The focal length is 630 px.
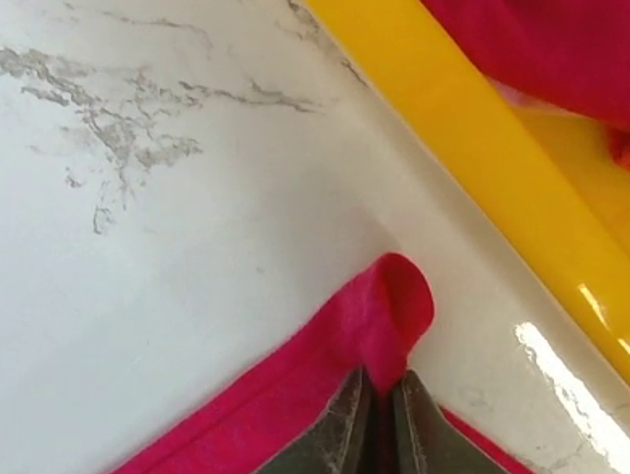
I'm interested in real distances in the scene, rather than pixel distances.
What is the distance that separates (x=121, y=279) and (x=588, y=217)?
115 mm

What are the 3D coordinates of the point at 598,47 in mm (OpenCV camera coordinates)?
(46, -31, 100)

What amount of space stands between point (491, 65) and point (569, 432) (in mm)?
92

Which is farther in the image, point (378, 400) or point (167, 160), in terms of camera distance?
point (167, 160)

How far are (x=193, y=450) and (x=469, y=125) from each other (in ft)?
0.366

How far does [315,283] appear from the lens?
0.154m

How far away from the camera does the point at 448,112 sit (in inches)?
3.42

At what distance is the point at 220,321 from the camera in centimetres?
15.7

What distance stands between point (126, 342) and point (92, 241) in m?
0.026

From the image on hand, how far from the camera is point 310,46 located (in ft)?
0.502

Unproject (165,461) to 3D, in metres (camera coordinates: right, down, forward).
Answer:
(-0.037, 0.056, 0.159)

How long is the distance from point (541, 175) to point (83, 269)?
118 millimetres

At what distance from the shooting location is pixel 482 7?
10.2 centimetres

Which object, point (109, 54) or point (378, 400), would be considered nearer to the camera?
point (378, 400)

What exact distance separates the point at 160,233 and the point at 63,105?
38mm

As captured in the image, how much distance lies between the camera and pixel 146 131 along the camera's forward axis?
0.524 feet

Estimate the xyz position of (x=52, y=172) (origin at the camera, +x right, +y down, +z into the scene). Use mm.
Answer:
(-63, -15, 163)

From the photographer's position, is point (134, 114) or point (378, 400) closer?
point (378, 400)

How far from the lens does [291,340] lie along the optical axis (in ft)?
0.506

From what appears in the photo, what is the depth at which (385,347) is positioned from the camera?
14.0 cm

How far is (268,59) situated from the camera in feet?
0.508
